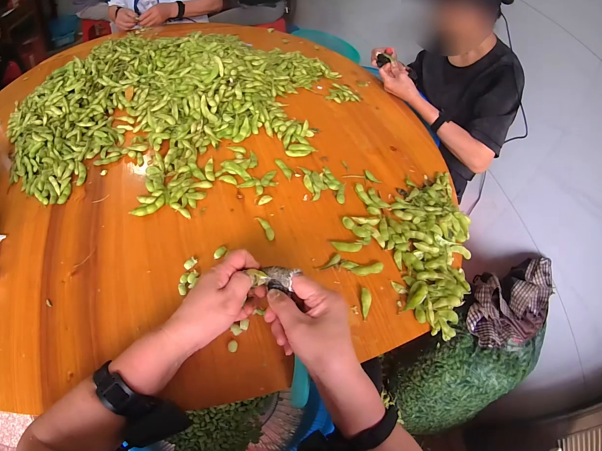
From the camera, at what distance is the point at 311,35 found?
1.670m

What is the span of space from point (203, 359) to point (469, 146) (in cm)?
73.5

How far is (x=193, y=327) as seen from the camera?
26.1 centimetres

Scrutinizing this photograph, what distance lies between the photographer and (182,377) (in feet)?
0.948

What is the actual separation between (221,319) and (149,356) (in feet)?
0.266

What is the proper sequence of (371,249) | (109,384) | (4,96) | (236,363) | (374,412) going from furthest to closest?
1. (4,96)
2. (371,249)
3. (236,363)
4. (374,412)
5. (109,384)

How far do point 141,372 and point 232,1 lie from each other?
2239 millimetres

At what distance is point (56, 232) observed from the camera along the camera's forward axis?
0.345 metres

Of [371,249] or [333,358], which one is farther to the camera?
[371,249]

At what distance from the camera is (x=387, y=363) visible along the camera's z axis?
1088 mm

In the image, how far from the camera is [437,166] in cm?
60.4

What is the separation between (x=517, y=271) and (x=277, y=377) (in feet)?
2.926

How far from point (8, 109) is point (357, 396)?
96.4 centimetres

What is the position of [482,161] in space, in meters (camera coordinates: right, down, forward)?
(0.489, -0.158, 0.684)

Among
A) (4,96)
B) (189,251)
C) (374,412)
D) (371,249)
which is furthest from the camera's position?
(4,96)

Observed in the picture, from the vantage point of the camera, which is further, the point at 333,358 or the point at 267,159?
the point at 267,159

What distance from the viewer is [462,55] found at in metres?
0.703

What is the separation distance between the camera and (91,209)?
1.261 ft

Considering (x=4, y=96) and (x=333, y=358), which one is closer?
(x=333, y=358)

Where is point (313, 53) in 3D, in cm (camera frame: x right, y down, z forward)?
(5.5, -52.7, 82.0)

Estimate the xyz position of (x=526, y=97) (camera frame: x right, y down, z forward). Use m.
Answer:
(0.727, -0.370, 0.683)

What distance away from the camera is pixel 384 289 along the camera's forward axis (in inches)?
16.27

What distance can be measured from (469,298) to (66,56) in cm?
149.2
